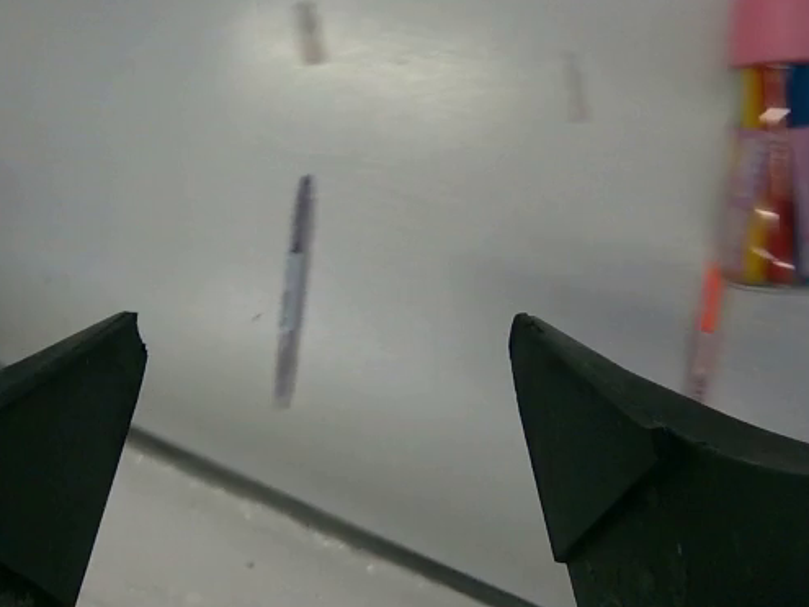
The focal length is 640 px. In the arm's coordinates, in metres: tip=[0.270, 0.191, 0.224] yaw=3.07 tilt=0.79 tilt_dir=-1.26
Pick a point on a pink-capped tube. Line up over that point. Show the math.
Pink-capped tube: at (780, 121)
Spot straight below the gripper: (480, 230)
Offset right in the image: about 0.126 m
Offset up in the image: about 0.053 m
Image right, in the arm's axes = (cos(yaw), sin(yaw)) = (cos(3.07), sin(3.07)) = (-0.997, 0.072)
Image up, in the arm's axes = (-sin(yaw), cos(yaw)) = (-0.072, -0.997)
Move = offset right * image right + offset up * image up = 0.126 * (-0.997, 0.072) + 0.053 * (-0.072, -0.997) = (-0.129, -0.044) m
Target = tip + move = (0.270, 0.191) + (-0.129, -0.044) = (0.141, 0.147) m
Distance to move = sqrt((-0.129)^2 + (-0.044)^2) = 0.136 m
Lined up before the move (within 0.02 m)? 0.136 >= 0.02, so no
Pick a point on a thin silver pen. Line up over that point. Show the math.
Thin silver pen: at (293, 288)
Spot straight below the gripper: (480, 230)
Offset right in the image: about -0.108 m
Offset up in the image: about -0.040 m
Image right, in the arm's axes = (cos(yaw), sin(yaw)) = (cos(3.07), sin(3.07)) = (-0.997, 0.072)
Image up, in the arm's axes = (-sin(yaw), cos(yaw)) = (-0.072, -0.997)
Move = offset right * image right + offset up * image up = -0.108 * (-0.997, 0.072) + (-0.040) * (-0.072, -0.997) = (0.111, 0.032) m
Target = tip + move = (0.270, 0.191) + (0.111, 0.032) = (0.381, 0.223) m
Distance to move = sqrt(0.111^2 + 0.032^2) = 0.116 m
Lined up before the move (within 0.02 m)? 0.116 >= 0.02, so no
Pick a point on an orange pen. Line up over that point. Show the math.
Orange pen: at (706, 336)
Spot straight below the gripper: (480, 230)
Offset right in the image: about 0.112 m
Offset up in the image: about -0.048 m
Image right, in the arm's axes = (cos(yaw), sin(yaw)) = (cos(3.07), sin(3.07)) = (-0.997, 0.072)
Image up, in the arm's axes = (-sin(yaw), cos(yaw)) = (-0.072, -0.997)
Move = offset right * image right + offset up * image up = 0.112 * (-0.997, 0.072) + (-0.048) * (-0.072, -0.997) = (-0.108, 0.056) m
Target = tip + move = (0.270, 0.191) + (-0.108, 0.056) = (0.162, 0.247) m
Distance to move = sqrt((-0.108)^2 + 0.056^2) = 0.122 m
Lined up before the move (within 0.02 m)? 0.122 >= 0.02, so no
